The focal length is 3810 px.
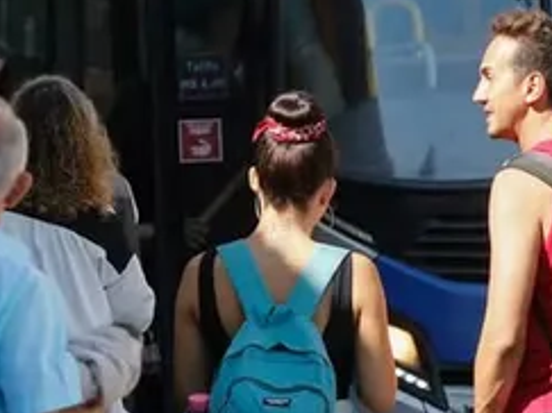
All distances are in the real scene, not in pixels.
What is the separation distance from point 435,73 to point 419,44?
0.10 metres

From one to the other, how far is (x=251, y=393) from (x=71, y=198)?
943 millimetres

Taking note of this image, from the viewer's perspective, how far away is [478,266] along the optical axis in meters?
11.7

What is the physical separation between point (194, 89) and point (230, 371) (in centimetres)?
501

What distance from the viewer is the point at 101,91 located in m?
13.5

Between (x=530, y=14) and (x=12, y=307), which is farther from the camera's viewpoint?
(x=530, y=14)

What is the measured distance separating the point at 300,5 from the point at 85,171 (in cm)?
385

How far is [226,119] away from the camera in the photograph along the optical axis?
12.2 m

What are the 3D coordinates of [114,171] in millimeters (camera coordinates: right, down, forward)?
(-355, -77, 8379)

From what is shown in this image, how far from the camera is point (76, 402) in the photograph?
20.0ft

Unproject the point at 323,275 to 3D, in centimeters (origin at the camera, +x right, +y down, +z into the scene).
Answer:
(9, 13, 739)

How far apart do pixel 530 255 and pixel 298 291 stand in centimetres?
46

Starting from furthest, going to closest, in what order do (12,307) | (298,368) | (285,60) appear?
(285,60)
(298,368)
(12,307)

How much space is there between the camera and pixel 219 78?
12156 mm

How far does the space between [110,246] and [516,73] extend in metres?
1.14

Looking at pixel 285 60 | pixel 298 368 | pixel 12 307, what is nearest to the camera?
pixel 12 307

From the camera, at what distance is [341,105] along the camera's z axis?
11791 millimetres

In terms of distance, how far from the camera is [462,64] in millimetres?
11661

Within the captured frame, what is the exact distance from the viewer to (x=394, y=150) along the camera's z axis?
11.7 meters

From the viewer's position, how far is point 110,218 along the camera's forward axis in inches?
322

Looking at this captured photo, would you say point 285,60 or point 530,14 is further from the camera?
point 285,60

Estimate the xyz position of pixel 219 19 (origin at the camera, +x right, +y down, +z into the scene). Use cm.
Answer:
(-18, -60, 1212)
